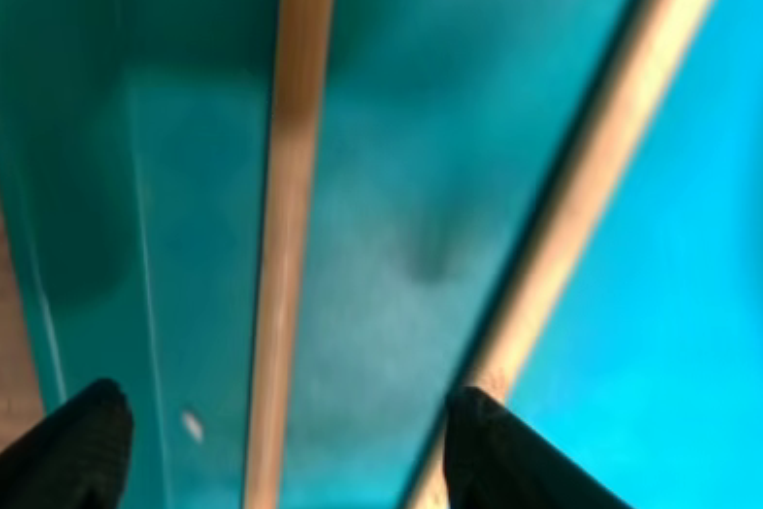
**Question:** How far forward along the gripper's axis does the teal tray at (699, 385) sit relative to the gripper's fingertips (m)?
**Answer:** 0.018 meters

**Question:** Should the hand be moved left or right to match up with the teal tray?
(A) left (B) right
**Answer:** B

